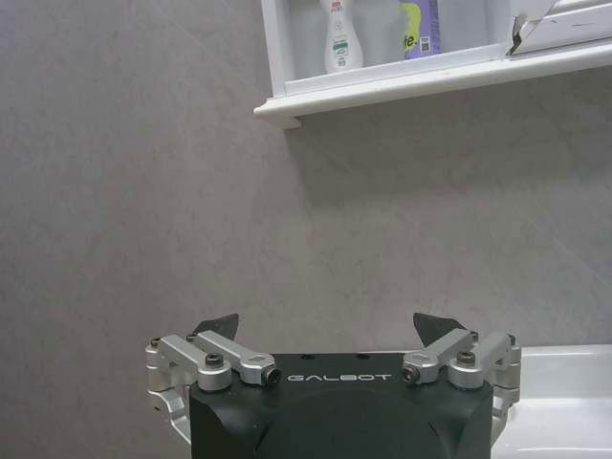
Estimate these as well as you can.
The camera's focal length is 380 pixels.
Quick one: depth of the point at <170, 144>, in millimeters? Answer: 624
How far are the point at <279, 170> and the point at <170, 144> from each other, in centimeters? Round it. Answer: 19
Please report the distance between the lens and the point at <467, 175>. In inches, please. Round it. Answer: 21
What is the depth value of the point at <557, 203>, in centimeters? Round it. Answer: 51
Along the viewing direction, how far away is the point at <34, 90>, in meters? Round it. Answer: 0.66
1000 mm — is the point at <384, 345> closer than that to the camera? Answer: yes
